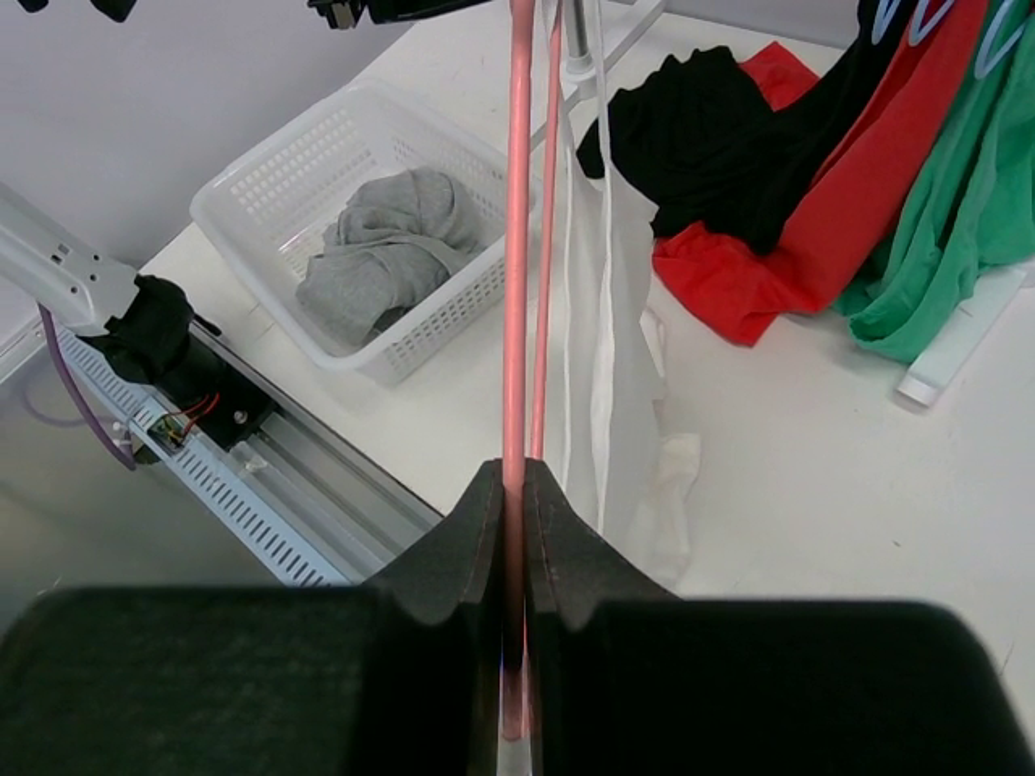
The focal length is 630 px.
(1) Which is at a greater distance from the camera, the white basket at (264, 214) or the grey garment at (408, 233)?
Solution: the white basket
